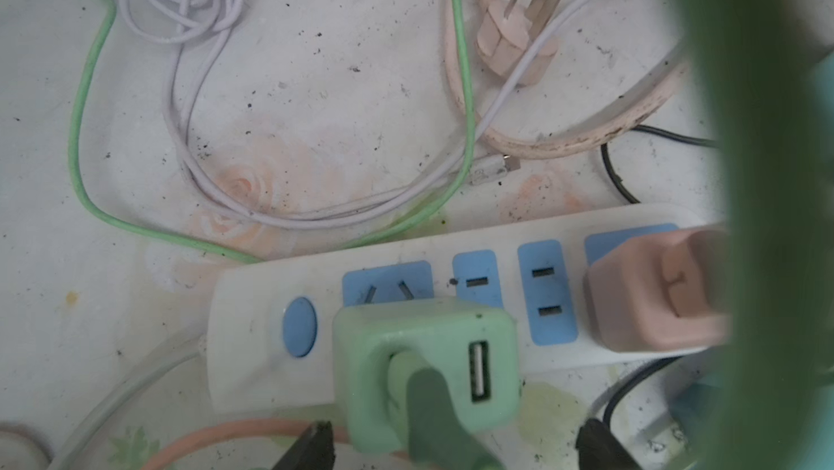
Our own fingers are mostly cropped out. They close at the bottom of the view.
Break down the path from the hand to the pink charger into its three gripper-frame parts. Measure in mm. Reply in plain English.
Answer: For the jaws to reach the pink charger, they need to travel 43 mm to the right, 34 mm up and 10 mm forward.
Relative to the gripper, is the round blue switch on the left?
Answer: yes
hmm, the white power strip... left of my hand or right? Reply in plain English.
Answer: Relative to my fingers, the white power strip is on my left.
